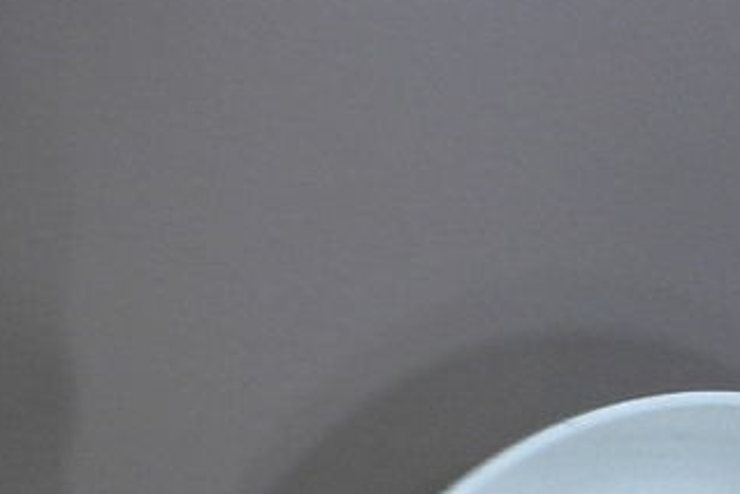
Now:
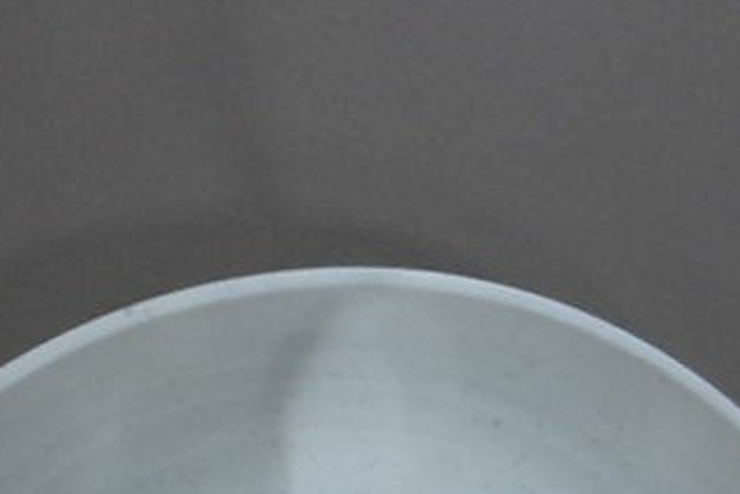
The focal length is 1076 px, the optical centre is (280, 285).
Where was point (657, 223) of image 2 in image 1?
out of view
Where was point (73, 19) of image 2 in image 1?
[586, 208]
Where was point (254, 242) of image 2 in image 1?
[694, 364]
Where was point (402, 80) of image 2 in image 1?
out of view
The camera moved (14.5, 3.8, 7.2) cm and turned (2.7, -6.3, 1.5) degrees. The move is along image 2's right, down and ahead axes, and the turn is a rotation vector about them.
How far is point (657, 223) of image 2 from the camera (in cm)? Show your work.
Match in image 1: out of view, so can't triangulate
Estimated depth ≈ 20.9 cm
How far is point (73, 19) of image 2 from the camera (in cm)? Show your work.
Match in image 1: (586, 208)
Lens distortion: small
Corrected for the turn = (586, 208) rotated by (-2.7, 6.3, -1.5) degrees = (716, 247)
Shift in x = 716 - 73 = 643 px
Pixels from centre = 716 - 280 = 436 px
Depth = (focal length · move right - pixels from centre · move ahead) / shift = (1076 · 14.5 - 436 · 7.2) / 643 = (15602 - 3139.2) / 643 = 12462.8 / 643 = 19.4 cm
